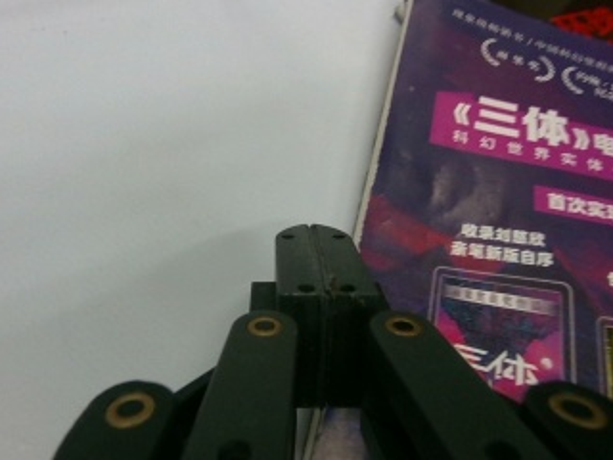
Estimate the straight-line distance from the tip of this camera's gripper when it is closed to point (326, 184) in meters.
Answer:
0.03

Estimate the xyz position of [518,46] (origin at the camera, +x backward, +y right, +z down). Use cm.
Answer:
(-17.2, 8.5, -7.4)

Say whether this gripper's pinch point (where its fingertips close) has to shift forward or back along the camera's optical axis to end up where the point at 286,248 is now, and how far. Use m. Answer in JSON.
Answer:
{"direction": "back", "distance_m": 0.021}

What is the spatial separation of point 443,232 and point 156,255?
0.09 m

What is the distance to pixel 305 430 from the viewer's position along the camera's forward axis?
8.6cm

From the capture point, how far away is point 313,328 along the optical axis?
0.08m

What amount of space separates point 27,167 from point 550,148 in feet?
0.57

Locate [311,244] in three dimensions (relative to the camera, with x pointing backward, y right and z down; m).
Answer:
(-0.095, 0.001, 0.003)

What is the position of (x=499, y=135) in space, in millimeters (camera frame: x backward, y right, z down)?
(-149, 67, -33)

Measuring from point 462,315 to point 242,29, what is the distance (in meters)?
0.13

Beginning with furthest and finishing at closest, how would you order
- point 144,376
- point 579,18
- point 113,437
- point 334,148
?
1. point 579,18
2. point 334,148
3. point 144,376
4. point 113,437

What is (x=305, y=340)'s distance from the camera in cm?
7.7

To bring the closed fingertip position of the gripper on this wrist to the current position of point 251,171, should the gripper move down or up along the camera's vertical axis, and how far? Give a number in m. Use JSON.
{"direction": "up", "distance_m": 0.027}

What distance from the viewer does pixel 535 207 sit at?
139 millimetres

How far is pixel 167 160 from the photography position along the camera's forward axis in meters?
0.13

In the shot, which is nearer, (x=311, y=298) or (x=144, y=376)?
(x=311, y=298)

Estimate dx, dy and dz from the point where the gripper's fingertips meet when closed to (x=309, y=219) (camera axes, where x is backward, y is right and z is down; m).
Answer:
(-0.018, -0.001, -0.011)

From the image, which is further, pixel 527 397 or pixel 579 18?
pixel 579 18

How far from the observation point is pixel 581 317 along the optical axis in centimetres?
12.5

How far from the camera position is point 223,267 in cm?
11.8

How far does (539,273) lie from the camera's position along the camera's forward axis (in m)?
0.13

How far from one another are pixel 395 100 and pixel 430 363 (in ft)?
0.35

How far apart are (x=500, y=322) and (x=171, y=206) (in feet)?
0.33

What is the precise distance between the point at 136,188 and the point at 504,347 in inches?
4.51

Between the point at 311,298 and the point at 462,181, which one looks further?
the point at 462,181

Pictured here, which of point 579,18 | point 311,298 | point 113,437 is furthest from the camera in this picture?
point 579,18

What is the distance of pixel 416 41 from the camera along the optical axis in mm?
161
